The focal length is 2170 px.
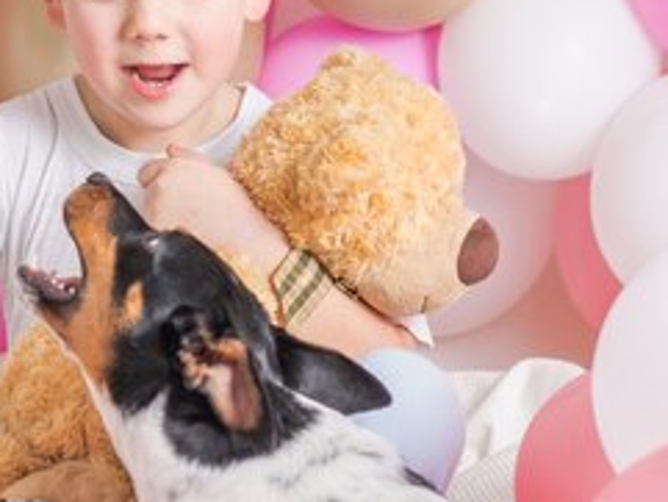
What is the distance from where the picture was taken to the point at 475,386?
9.50 ft

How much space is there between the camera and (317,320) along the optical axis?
2156mm

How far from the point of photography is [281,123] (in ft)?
7.17

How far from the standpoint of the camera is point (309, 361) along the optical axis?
6.40 feet

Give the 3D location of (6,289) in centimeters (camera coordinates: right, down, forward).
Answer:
(-38, 5, 254)

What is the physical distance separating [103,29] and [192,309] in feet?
1.83

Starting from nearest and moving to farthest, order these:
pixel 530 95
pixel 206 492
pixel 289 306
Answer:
pixel 206 492, pixel 289 306, pixel 530 95

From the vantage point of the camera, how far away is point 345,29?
2.95m

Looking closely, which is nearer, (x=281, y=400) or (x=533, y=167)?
(x=281, y=400)

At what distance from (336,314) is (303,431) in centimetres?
35

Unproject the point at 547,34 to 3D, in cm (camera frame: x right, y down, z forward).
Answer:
(29, -29, 294)

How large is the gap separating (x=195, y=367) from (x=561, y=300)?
63.3 inches

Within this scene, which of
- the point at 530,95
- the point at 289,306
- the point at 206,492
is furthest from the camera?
the point at 530,95

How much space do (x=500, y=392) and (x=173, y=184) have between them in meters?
0.78

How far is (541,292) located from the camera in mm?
3387

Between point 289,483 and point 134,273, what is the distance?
236mm

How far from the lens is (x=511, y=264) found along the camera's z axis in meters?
3.18

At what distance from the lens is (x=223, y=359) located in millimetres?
1830

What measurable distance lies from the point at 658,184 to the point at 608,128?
0.63 ft

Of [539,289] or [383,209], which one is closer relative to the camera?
[383,209]

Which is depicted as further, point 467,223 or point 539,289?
point 539,289

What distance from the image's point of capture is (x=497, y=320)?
336 centimetres

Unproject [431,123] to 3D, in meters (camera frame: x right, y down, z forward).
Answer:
(0.10, -0.13, 2.18)
